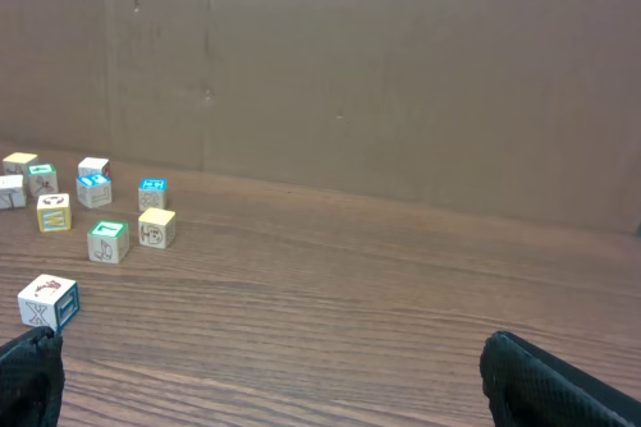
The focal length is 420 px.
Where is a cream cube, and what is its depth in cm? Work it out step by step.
Location: (92, 183)
Edge pixels: (93, 174), (95, 207)
Size in the image = √((95 - 93)² + (207 - 174)²) = 33 px
Real size ≈ 4.0 cm
Distance from the camera = focal length × real size / size in the image = 420 × 4.0 / 33 = 50.9 cm
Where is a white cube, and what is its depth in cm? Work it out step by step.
Location: (8, 183)
Edge pixels: (5, 175), (9, 207)
Size in the image = √((9 - 5)² + (207 - 175)²) = 32 px
Real size ≈ 3.7 cm
Distance from the camera = focal length × real size / size in the image = 420 × 3.7 / 32 = 48.6 cm
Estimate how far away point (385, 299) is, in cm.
41.4
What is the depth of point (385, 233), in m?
0.535
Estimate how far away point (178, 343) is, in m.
0.331
